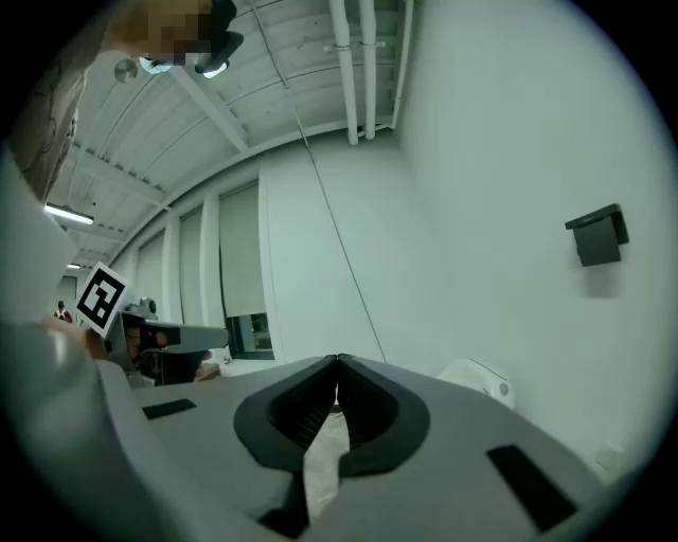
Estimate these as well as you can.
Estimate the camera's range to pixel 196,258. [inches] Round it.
Approx. 72 in.
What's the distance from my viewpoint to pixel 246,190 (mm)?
Approx. 1889 mm.
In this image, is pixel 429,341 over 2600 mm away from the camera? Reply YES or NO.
NO.
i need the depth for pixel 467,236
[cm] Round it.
Approx. 84 cm.
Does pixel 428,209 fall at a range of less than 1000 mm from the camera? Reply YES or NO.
NO.
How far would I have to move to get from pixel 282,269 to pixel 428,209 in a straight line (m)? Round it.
Approx. 1.44 m.
